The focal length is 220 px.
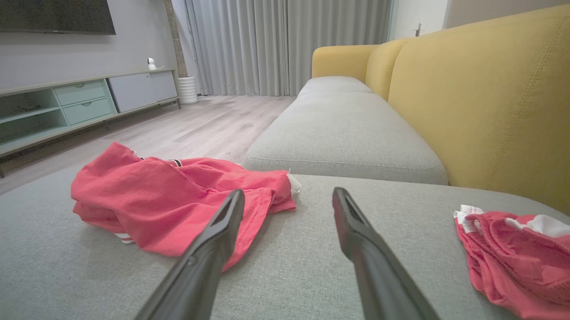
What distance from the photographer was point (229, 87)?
12.355ft

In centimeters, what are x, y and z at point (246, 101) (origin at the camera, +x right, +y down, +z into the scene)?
(-57.6, -115.2, 328.2)

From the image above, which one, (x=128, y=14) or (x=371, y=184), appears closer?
(x=371, y=184)

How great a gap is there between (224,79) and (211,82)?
0.841 feet

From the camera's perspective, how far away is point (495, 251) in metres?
0.207

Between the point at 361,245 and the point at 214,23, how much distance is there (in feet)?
13.815

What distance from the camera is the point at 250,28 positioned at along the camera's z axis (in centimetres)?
327.0

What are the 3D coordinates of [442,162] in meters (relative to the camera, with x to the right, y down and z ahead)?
(0.446, -0.043, 0.613)

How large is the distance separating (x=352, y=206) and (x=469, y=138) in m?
0.601

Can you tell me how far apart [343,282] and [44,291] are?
305 mm

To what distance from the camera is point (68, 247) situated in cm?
26.1

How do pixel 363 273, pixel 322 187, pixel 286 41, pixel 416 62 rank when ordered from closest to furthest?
pixel 363 273 < pixel 322 187 < pixel 416 62 < pixel 286 41

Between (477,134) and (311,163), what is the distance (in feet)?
1.276

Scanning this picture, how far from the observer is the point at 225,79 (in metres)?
3.716

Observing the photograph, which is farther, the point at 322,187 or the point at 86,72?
the point at 86,72

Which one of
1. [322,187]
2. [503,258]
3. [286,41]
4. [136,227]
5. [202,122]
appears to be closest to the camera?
[503,258]

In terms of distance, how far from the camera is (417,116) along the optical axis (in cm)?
84.8

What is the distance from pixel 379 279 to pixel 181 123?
99.38 inches

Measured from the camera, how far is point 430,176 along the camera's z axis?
0.526 meters

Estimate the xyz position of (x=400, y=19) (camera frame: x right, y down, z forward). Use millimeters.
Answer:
(1259, -1732, 2333)

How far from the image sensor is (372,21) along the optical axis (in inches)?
115.28

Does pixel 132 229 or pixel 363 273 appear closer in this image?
pixel 363 273

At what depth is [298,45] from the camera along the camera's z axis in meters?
3.244
